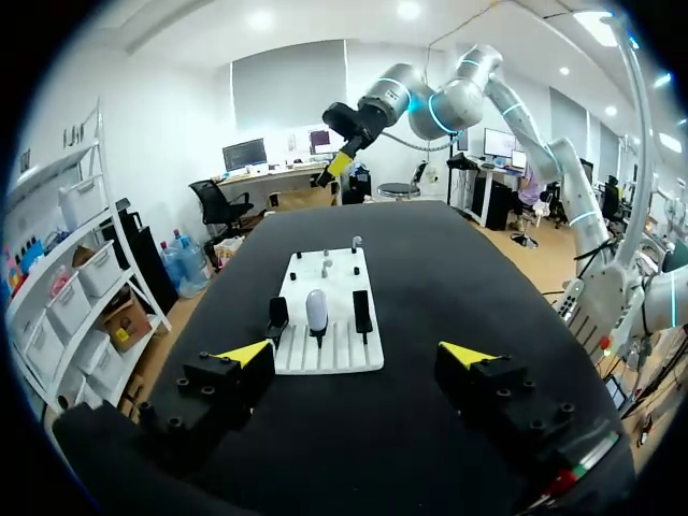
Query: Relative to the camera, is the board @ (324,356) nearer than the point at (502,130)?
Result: Yes.
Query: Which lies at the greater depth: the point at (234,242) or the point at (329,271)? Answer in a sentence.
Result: In terms of distance to the camera, between the point at (234,242) and the point at (329,271) the larger belongs to the point at (234,242).
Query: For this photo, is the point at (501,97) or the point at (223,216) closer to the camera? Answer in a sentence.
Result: When the point at (501,97) and the point at (223,216) are compared by distance to the camera, the closer is the point at (501,97).
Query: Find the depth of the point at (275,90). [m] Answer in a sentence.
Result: The image puts the point at (275,90) at a depth of 2.17 m.
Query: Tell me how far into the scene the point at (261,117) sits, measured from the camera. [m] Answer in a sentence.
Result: The range from the camera to the point at (261,117) is 2.34 m.
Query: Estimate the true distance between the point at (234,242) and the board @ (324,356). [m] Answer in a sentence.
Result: A string stretched from the point at (234,242) to the board @ (324,356) would measure 1.79 m.
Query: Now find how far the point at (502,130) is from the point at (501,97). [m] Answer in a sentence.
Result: The distance of the point at (501,97) from the point at (502,130) is about 2.83 m.
